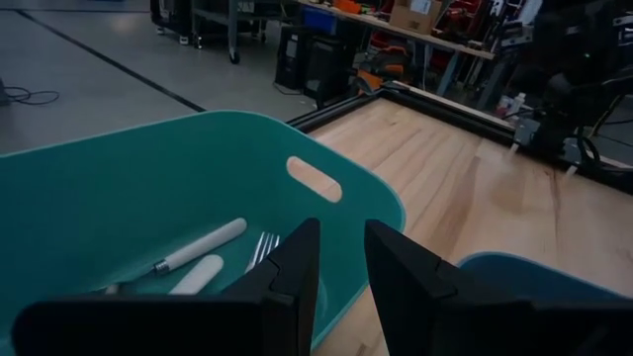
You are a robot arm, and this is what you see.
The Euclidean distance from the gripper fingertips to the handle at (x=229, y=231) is 8.5 inches.
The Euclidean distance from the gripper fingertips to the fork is 8.6 inches.
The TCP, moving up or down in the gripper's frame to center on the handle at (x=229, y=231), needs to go 3.6 inches down.
